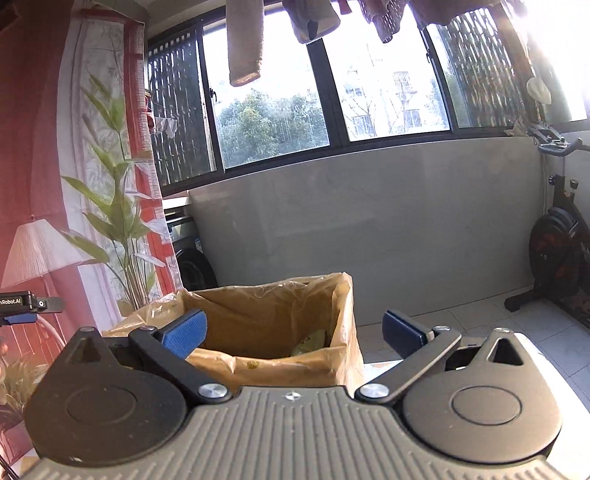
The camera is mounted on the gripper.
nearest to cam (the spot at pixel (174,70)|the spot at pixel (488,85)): the spot at pixel (488,85)
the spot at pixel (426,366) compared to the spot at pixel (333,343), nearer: the spot at pixel (426,366)
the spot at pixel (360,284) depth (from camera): 1.51 m
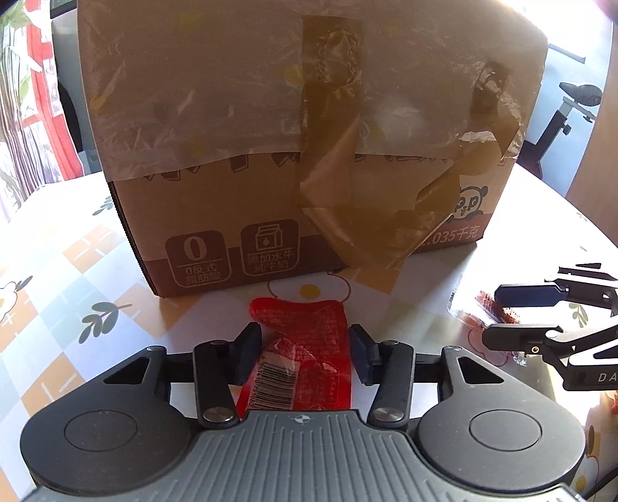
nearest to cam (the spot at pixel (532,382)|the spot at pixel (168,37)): the spot at pixel (168,37)
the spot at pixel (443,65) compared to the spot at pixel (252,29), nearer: the spot at pixel (252,29)
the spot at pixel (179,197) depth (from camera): 0.14 m
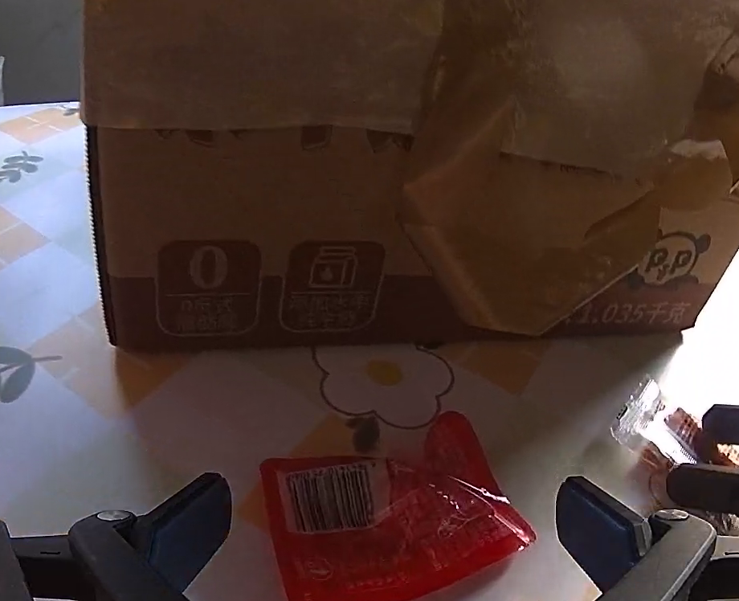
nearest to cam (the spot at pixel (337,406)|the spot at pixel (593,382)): the spot at pixel (337,406)
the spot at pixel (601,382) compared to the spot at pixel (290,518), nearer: the spot at pixel (290,518)
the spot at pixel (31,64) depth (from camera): 1.15 m
